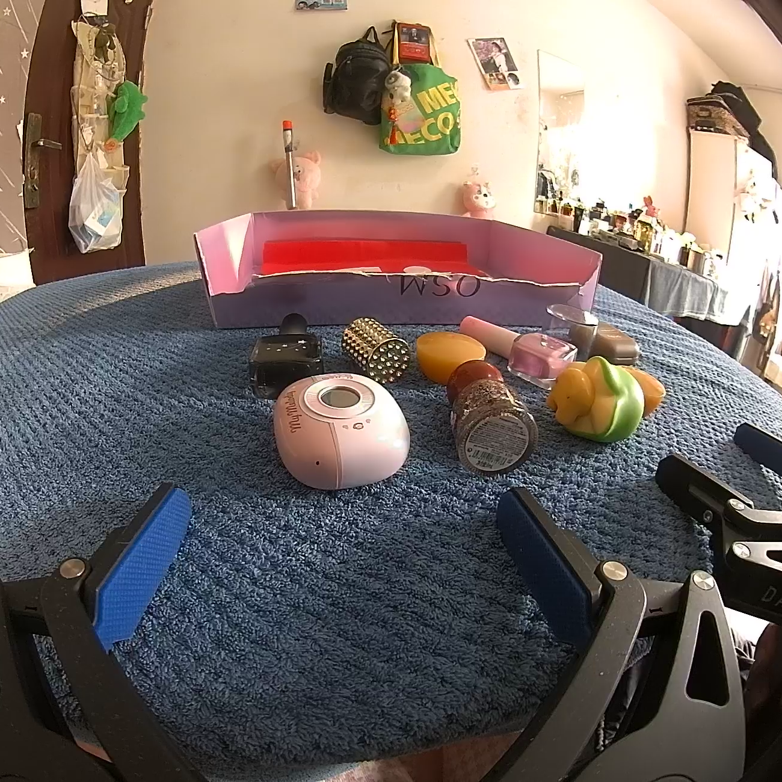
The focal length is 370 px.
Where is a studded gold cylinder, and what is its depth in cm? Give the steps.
Location: (383, 354)
Edge pixels: (344, 329), (405, 371)
Apparent size = sqrt((405 - 344)**2 + (371 - 329)**2) = 74 px
Actual size ~ 3.9 cm
Depth = focal length * actual size / apparent size = 370 * 3.9 / 74 = 19.5 cm
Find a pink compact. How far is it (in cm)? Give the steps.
Location: (340, 427)
Edge pixels: (276, 439), (405, 421)
Apparent size = sqrt((405 - 276)**2 + (439 - 421)**2) = 130 px
Actual size ~ 4.4 cm
Depth = focal length * actual size / apparent size = 370 * 4.4 / 130 = 12.5 cm
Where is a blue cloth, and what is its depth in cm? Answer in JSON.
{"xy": [310, 628], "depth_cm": 7.8}
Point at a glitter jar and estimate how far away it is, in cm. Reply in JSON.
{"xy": [494, 430], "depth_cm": 12.2}
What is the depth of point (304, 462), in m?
0.114
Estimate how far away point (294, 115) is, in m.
1.172
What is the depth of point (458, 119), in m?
1.112
